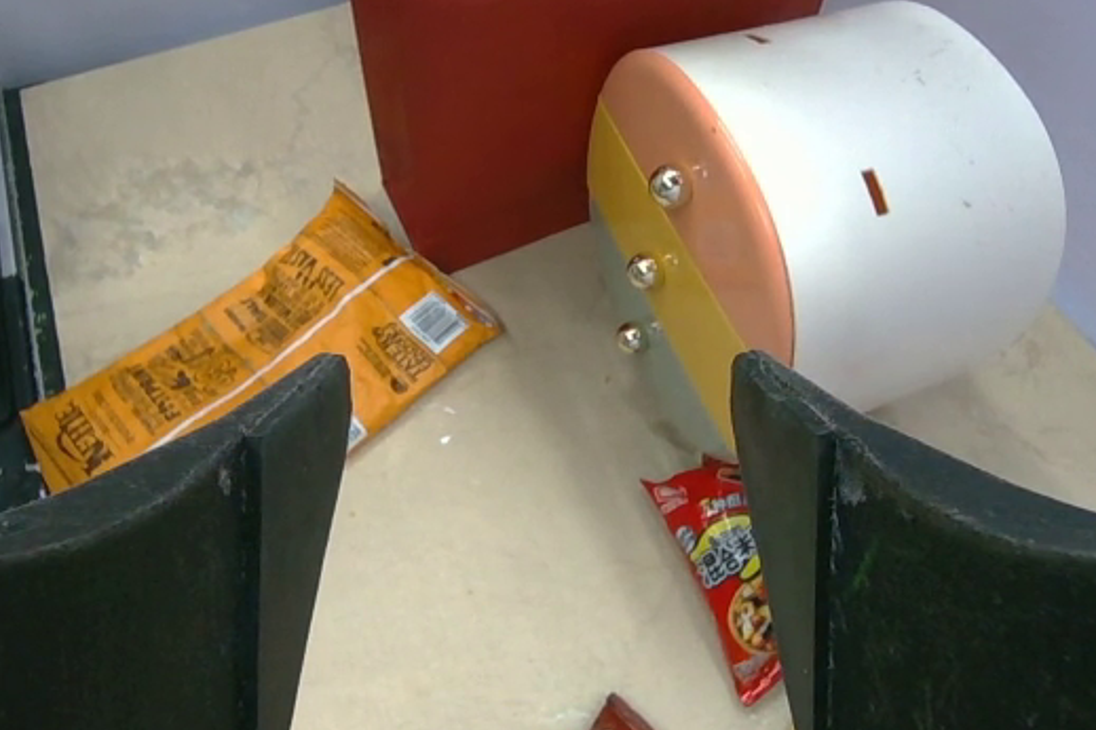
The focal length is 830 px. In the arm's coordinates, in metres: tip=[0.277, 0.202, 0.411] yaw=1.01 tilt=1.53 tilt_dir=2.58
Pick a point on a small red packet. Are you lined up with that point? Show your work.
Small red packet: pixel (704, 501)
Going straight down, the gripper lands at: (530, 719)
Gap right in the image ≈ 0.105 m
Gap up in the image ≈ 0.113 m
Image right, in the arm's axes = (cos(yaw), sin(yaw)) = (cos(1.01), sin(1.01)) = (0.532, 0.847)
Image up, in the arm's axes = (-sin(yaw), cos(yaw)) = (-0.847, 0.532)
Move = gap right × image right + gap up × image up = 0.105 × (0.532, 0.847) + 0.113 × (-0.847, 0.532) = (-0.040, 0.149) m
New position = tip + move = (0.277, 0.202) + (-0.040, 0.149) = (0.237, 0.351) m
Length of the move = √((-0.040)² + 0.149²) = 0.154 m
Lined up (within 0.02 m)? 0.154 ≥ 0.02, so no
